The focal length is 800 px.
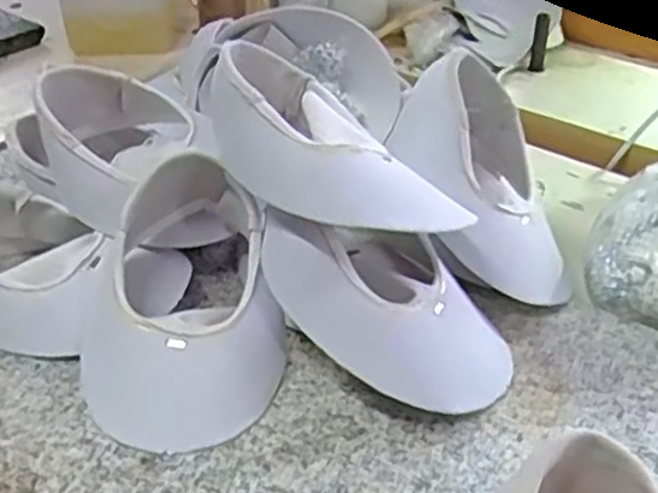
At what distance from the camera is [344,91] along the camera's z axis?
1.716 ft

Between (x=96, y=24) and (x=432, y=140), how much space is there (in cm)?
45.8

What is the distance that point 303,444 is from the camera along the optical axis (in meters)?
0.389

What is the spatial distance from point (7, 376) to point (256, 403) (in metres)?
0.138

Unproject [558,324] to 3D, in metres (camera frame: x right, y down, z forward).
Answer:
(0.133, 0.045, 0.462)

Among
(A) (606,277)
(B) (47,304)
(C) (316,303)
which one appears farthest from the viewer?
(A) (606,277)

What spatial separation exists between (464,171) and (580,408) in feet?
0.471

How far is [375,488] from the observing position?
0.368m

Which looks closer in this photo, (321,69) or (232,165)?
(232,165)

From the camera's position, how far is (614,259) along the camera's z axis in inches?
19.03

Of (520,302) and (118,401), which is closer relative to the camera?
(118,401)

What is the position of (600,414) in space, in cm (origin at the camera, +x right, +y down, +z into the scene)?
(13.8, 8.5, 40.6)

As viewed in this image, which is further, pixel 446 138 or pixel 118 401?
pixel 446 138

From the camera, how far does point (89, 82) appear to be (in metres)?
0.516

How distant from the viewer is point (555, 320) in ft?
1.525

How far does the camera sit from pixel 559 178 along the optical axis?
65.4 cm

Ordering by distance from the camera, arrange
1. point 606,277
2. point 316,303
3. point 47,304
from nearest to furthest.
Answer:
point 316,303 → point 47,304 → point 606,277

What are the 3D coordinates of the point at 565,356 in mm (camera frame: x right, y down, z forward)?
(130, 61, 440)

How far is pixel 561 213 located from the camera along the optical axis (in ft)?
2.010

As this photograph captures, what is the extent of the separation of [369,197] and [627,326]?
0.188m

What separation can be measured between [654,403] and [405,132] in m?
0.207

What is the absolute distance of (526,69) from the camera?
79.3 centimetres
